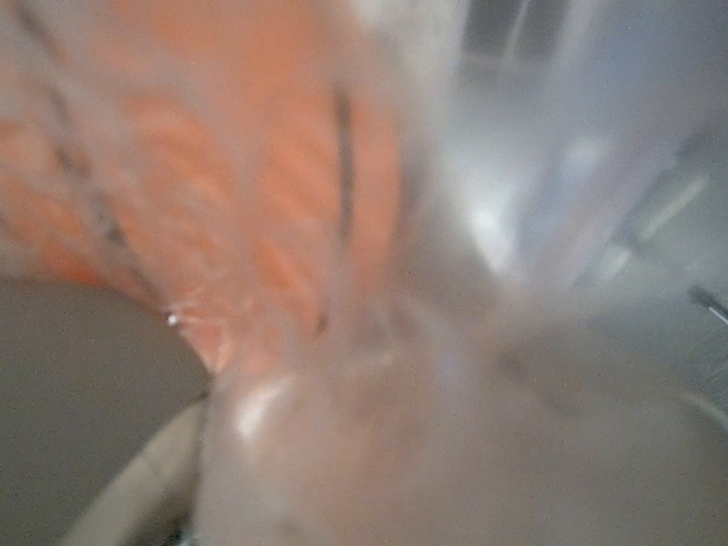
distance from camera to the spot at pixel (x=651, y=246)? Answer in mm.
Around 1567 mm.
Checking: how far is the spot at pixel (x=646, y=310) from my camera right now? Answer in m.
Around 1.555 m.
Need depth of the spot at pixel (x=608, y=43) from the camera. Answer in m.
Around 0.562 m.
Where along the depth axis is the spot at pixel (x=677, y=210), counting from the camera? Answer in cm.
Around 151.4 cm.
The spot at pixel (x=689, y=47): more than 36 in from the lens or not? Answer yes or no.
No.
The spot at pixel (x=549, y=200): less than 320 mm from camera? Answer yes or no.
No.
